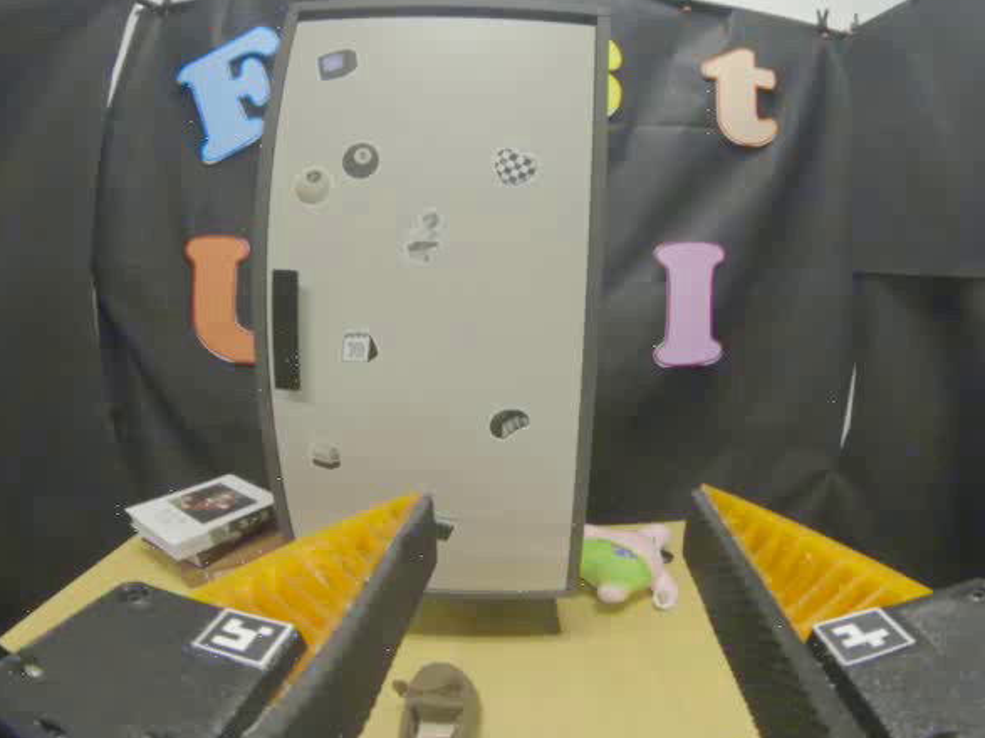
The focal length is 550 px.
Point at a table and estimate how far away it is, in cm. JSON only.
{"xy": [598, 701], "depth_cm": 49.9}
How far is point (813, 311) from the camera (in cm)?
118.9
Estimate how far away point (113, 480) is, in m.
0.924
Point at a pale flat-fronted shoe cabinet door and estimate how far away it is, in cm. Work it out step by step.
Position in the image: (430, 299)
Edges: (267, 295), (589, 307)
Span in pixels = sqrt((589 - 267)^2 + (307 - 295)^2) = 322 px
Physical span: about 33.5 cm
Distance from the camera = focal length * physical span / span in pixels = 550 * 33.5 / 322 = 57.2 cm
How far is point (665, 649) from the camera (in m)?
0.605
